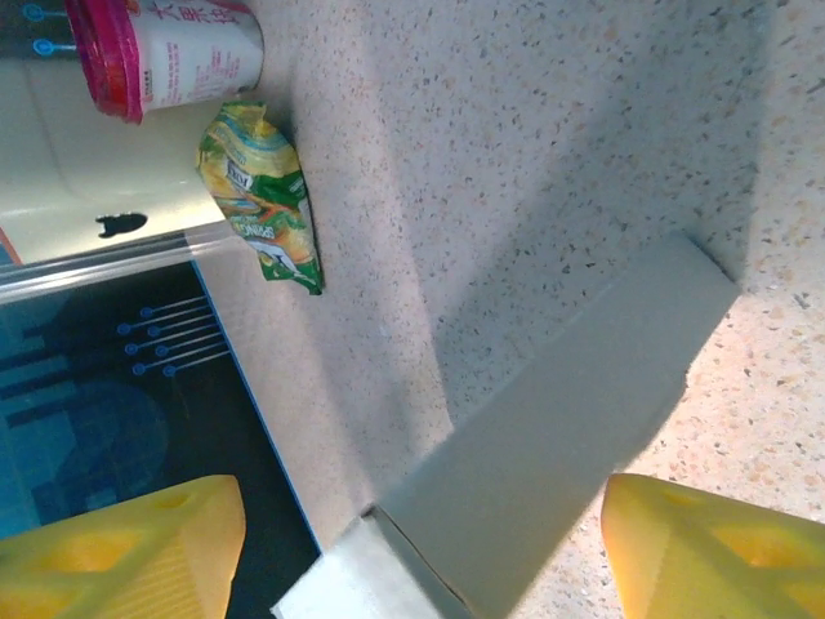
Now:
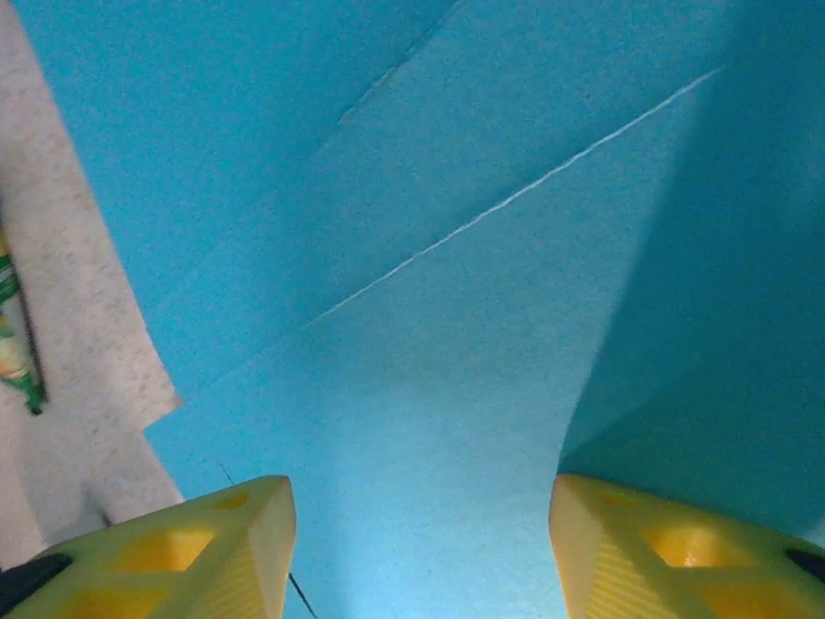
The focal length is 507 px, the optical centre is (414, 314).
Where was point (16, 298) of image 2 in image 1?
[306, 201]
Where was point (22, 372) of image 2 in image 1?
[310, 257]
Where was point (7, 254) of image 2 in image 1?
[300, 169]
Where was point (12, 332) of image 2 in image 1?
[304, 224]
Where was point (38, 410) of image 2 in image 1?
[319, 292]
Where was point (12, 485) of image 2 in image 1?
[295, 381]
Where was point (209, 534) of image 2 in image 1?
on the gripper
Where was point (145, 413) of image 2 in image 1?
[401, 253]
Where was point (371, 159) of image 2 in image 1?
out of view
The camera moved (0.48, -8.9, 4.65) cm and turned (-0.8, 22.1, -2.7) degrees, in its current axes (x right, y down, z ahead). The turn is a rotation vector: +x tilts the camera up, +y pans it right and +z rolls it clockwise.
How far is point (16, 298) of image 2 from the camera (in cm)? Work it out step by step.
Same point in image 1: (306, 201)
Lens distortion: small
Corrected for the turn = (306, 201) rotated by (0.8, -22.1, 2.7) degrees = (77, 161)
Shift in y = 161 - 298 = -137 px
Pixels from centre = 161 - 314 = -153 px
Depth = (focal length * move down - pixels from centre * move ahead) / shift = (507 * (-8.9) - (-153) * 4.65) / (-137) = (-4512.3 - (-711.45)) / (-137) = -3800.85 / (-137) = 27.7 cm
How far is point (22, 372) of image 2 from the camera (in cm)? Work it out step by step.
Same point in image 1: (310, 257)
Lens distortion: small
Corrected for the turn = (310, 257) rotated by (0.8, -22.1, 2.7) degrees = (79, 228)
Shift in y = 228 - 372 = -144 px
Pixels from centre = 228 - 314 = -86 px
Depth = (focal length * move down - pixels from centre * move ahead) / shift = (507 * (-8.9) - (-86) * 4.65) / (-144) = (-4512.3 - (-399.9)) / (-144) = -4112.4 / (-144) = 28.6 cm
